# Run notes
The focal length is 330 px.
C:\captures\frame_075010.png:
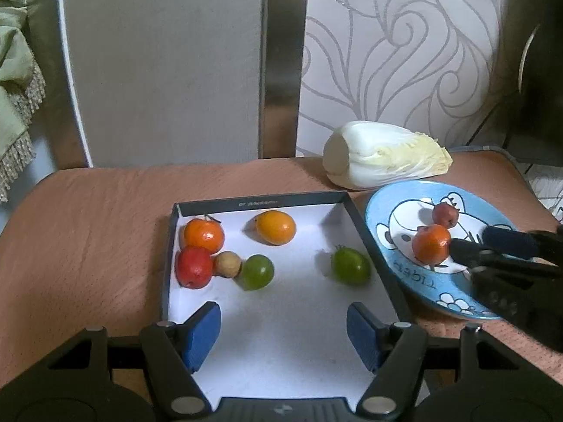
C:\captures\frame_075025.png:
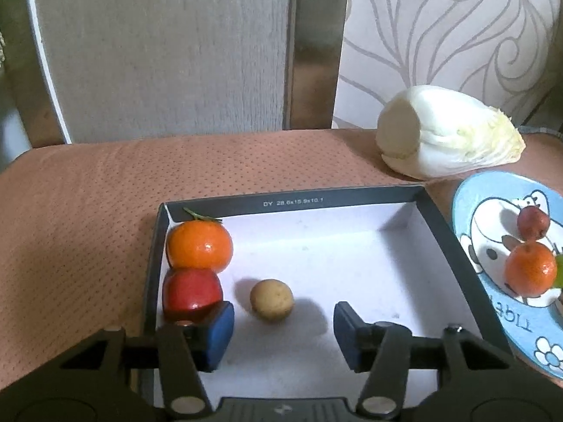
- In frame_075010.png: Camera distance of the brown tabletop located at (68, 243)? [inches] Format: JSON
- {"answer_in": 11.5}
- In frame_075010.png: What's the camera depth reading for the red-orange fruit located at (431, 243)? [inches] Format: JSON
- {"answer_in": 10.9}
